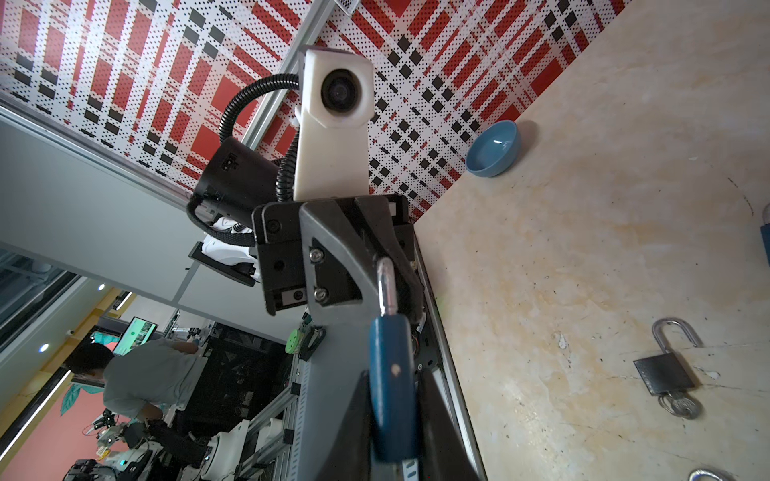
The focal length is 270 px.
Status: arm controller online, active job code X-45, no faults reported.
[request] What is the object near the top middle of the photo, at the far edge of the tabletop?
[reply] It is a small blue bowl.
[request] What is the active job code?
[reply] X-45
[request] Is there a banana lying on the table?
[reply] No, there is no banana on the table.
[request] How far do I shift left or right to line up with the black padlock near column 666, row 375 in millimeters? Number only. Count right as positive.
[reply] 250
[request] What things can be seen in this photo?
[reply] Padlocks, a blue bowl, a robot arm, a table, a patterned panel, a person and a screen.
